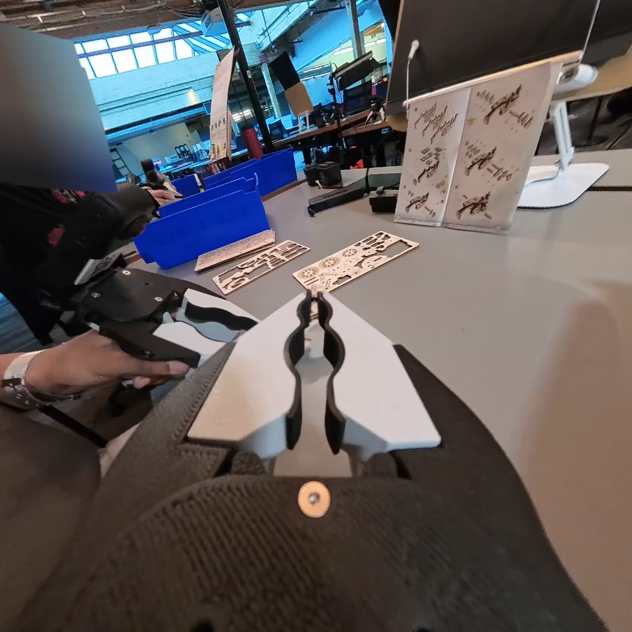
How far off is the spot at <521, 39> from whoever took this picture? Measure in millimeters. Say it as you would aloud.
Two hundred ninety-four millimetres.
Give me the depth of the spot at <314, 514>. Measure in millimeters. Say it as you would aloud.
Fifty-one millimetres.
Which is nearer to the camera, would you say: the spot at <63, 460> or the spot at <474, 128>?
The spot at <63, 460>.
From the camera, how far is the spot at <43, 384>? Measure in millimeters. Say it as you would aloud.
Two hundred thirty-five millimetres.
